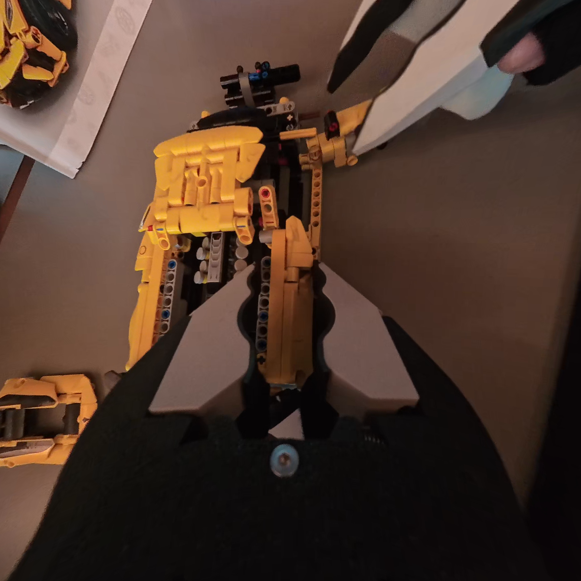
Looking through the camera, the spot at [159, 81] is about 250 mm away.
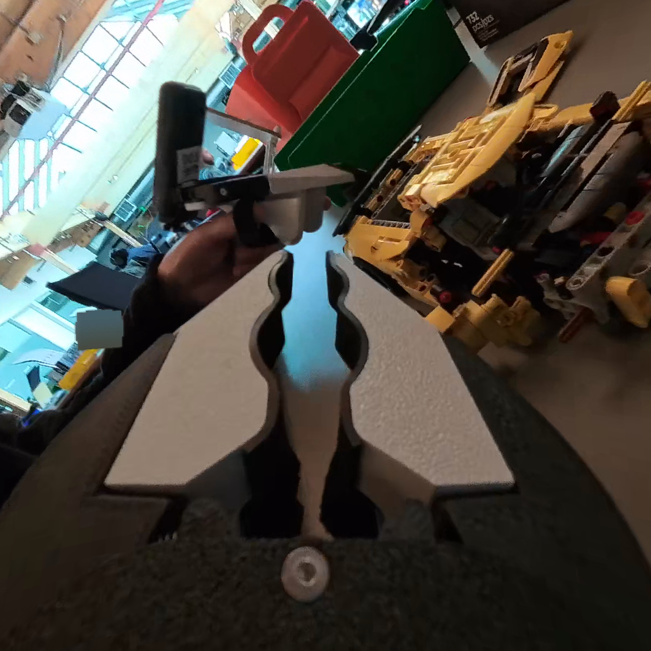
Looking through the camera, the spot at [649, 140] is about 167 mm away.
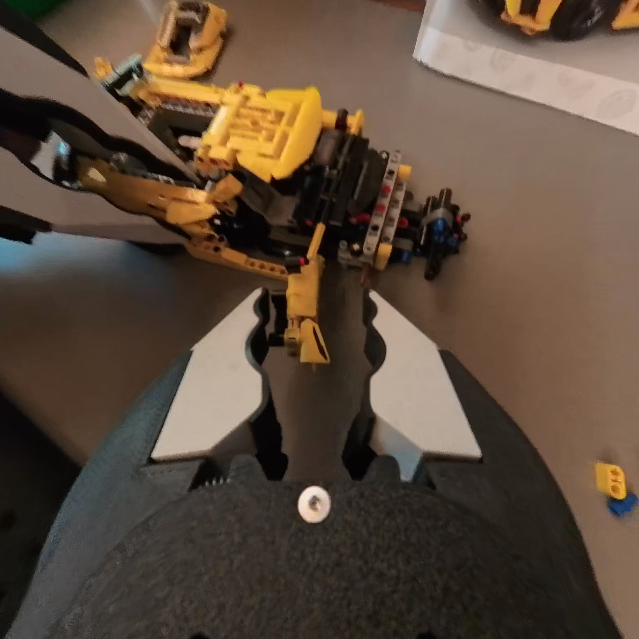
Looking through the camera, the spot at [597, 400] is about 158 mm away.
